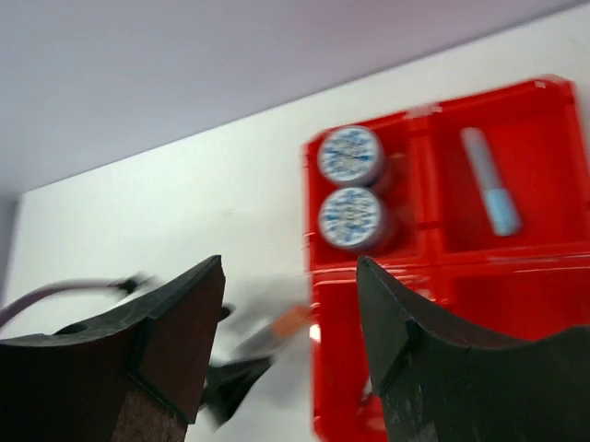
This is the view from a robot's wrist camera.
The estimated width of the pale blue stick is 0.021 m.
